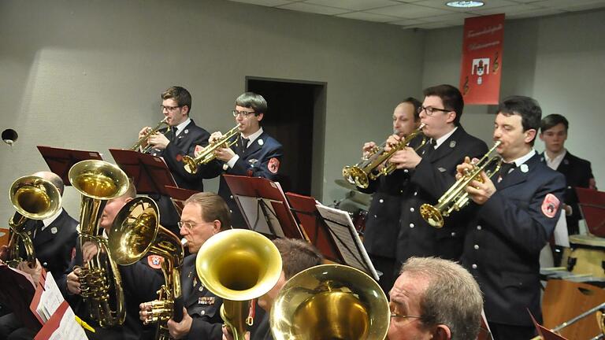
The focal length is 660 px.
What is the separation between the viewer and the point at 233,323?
2078mm

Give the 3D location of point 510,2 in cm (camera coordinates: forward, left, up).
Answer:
(622, -197, 158)

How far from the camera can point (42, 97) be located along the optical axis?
6031 mm

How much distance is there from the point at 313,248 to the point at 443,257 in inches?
51.3

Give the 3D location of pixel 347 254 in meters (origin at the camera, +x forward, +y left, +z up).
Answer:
(3.28, -0.22, -0.42)

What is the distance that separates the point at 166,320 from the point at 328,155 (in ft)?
16.8

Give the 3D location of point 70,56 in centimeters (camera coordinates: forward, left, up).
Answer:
(611, 216, 106)

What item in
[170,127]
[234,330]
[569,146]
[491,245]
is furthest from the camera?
[569,146]

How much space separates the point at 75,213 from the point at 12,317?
3051 millimetres

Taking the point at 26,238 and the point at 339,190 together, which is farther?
the point at 339,190

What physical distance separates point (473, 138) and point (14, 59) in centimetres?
423

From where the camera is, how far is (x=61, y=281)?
3592mm

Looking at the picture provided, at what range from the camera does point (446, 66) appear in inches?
320

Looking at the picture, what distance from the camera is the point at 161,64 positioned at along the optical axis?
6.57m

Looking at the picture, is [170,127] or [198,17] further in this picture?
[198,17]

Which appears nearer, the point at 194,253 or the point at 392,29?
the point at 194,253

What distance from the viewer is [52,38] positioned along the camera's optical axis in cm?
601

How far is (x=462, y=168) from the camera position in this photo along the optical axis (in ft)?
10.6

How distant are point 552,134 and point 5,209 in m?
5.00

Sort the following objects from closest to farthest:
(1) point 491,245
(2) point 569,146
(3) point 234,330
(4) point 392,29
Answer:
(3) point 234,330 < (1) point 491,245 < (2) point 569,146 < (4) point 392,29

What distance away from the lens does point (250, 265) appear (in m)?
2.12

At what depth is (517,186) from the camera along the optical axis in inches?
126

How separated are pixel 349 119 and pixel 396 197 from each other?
3.88m
